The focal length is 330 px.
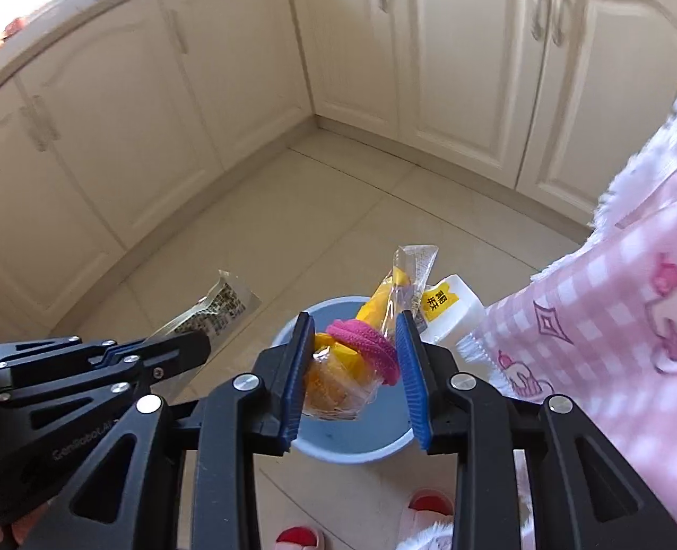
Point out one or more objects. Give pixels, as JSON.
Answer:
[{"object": "pink checked tablecloth", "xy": [671, 326]}, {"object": "pink band", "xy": [368, 340]}]

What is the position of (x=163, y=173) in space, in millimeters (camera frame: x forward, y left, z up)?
(863, 541, 295)

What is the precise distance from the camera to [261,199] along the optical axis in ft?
3.45

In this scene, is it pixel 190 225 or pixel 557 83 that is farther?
pixel 190 225

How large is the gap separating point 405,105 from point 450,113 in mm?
153

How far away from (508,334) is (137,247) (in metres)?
1.06

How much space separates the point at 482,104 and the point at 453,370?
2.678 feet

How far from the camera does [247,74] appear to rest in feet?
2.86

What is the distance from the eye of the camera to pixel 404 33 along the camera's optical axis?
0.67 m

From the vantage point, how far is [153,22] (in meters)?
0.55

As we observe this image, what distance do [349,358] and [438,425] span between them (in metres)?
0.05

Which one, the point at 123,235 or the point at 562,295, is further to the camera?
the point at 123,235

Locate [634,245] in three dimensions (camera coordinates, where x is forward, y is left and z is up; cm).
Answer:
(9.2, -11.9, 0.8)

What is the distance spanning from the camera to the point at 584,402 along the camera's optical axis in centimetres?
14.1

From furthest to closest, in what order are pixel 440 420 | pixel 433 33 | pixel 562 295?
pixel 433 33 > pixel 562 295 > pixel 440 420

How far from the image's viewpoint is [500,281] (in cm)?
75.4

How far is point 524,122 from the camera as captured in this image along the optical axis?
0.63m

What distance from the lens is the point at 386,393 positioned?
0.63 metres
